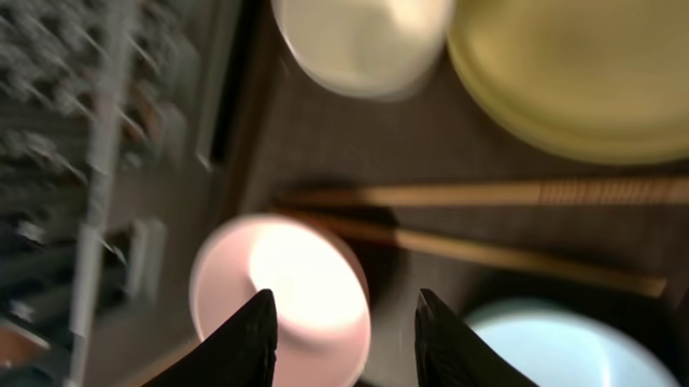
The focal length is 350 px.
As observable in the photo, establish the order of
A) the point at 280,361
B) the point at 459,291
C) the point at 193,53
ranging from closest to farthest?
the point at 193,53 < the point at 459,291 < the point at 280,361

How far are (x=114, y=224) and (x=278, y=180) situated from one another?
10.5 centimetres

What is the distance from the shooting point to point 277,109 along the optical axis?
25.0 cm

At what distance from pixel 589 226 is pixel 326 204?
0.528ft

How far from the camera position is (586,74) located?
7.58 inches

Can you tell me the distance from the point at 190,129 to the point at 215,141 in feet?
0.081

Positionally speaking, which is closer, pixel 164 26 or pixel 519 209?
pixel 164 26

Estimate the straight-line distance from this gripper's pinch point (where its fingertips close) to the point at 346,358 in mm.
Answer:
149

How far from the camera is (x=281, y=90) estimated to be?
0.248 m

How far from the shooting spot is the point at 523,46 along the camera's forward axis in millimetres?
201

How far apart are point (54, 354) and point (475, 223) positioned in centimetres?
31.1

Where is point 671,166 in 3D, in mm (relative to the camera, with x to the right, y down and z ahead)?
(178, -14, 187)

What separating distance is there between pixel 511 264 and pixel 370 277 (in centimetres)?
9.0

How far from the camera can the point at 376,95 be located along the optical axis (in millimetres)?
229

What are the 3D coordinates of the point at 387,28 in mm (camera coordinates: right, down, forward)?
(28, -102, 216)

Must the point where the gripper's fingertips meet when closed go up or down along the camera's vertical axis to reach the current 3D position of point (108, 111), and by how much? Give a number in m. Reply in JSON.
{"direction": "up", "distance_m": 0.074}

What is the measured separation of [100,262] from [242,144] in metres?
0.113

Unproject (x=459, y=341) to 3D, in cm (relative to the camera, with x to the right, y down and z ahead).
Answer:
(2.1, 2.7, 6.3)

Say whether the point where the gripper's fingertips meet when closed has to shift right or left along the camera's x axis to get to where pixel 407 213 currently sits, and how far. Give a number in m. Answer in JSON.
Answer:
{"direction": "right", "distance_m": 0.044}

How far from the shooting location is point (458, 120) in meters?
0.216

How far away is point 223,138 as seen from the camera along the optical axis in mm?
246

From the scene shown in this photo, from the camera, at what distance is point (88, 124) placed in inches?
11.43

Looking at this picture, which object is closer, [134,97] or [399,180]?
[134,97]

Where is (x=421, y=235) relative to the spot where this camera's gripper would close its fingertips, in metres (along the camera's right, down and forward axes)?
(0.053, -0.006, 0.134)

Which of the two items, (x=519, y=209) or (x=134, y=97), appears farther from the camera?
(x=519, y=209)

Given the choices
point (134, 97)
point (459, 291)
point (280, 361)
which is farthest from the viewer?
point (280, 361)

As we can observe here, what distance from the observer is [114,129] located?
0.562 ft
